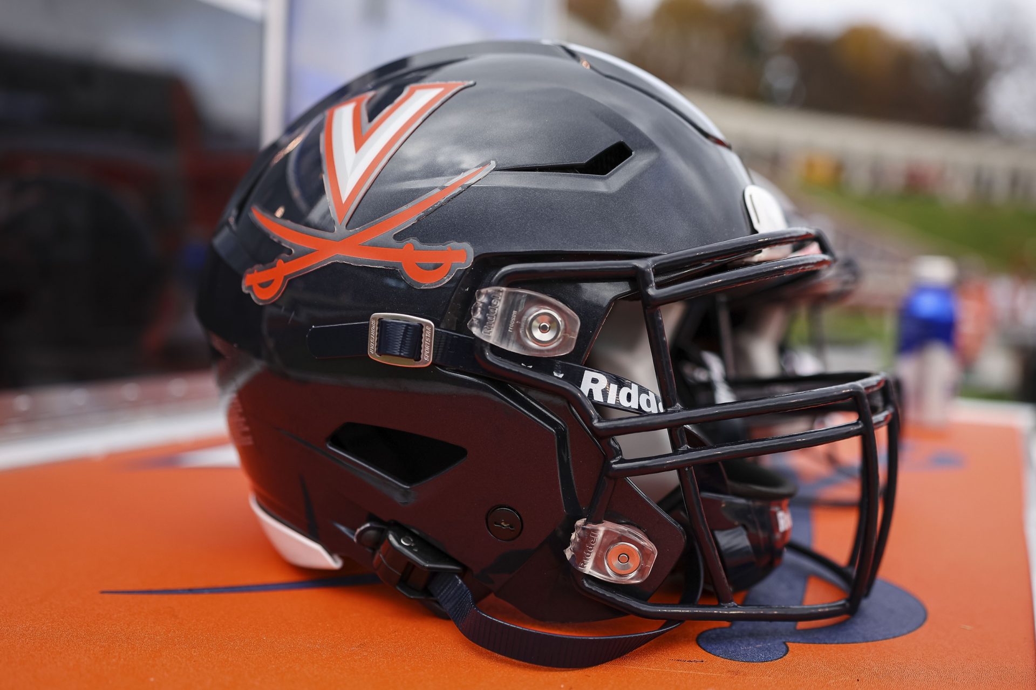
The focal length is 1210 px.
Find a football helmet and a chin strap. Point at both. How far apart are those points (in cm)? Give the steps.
Football helmet: pixel (524, 352), depth ~ 53.2 cm
Chin strap: pixel (531, 637), depth ~ 53.1 cm
Gap in the image plane ~ 12.5 cm
Depth gap = 53.2 - 53.1 = 0.1 cm
Straight-line distance = sqrt(gap in the image plane**2 + depth gap**2) = sqrt(12.5**2 + 0.1**2) = 12.5 cm
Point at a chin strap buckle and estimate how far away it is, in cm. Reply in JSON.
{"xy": [410, 562], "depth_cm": 56.3}
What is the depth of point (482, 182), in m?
0.55
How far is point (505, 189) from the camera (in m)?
0.55
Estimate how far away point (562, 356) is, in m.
0.54
